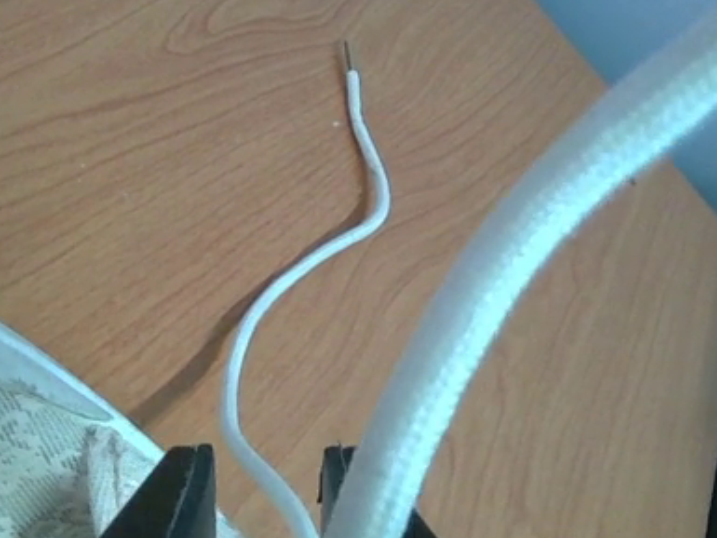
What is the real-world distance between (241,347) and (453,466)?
0.096 meters

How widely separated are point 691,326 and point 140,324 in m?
0.343

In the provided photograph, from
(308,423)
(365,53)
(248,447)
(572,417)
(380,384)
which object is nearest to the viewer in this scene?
(248,447)

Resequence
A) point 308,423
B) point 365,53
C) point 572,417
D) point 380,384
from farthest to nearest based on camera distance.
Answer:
point 365,53
point 572,417
point 380,384
point 308,423

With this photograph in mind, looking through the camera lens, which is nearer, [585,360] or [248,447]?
[248,447]

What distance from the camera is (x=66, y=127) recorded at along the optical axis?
231 mm

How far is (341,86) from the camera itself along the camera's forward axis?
0.337 metres

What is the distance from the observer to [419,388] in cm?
7.2

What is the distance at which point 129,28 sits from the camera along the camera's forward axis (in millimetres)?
268

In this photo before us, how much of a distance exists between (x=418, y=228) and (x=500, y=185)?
3.10 inches

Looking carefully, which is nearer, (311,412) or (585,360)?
(311,412)

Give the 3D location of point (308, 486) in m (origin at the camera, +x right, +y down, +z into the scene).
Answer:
(-0.016, 0.069, 0.233)

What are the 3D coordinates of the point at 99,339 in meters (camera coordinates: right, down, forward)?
(-0.076, 0.021, 0.208)

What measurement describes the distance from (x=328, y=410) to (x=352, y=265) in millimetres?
63

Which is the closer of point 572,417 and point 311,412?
point 311,412

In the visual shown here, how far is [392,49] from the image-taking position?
1.239ft

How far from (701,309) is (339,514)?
1.452 feet

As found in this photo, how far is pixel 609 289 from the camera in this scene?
40.8 centimetres

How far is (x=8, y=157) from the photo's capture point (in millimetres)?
212

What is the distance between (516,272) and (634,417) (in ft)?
1.066

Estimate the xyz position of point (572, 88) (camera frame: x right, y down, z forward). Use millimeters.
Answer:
(140, -119, 494)

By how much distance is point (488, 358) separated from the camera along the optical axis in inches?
12.52

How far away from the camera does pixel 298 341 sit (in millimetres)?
256
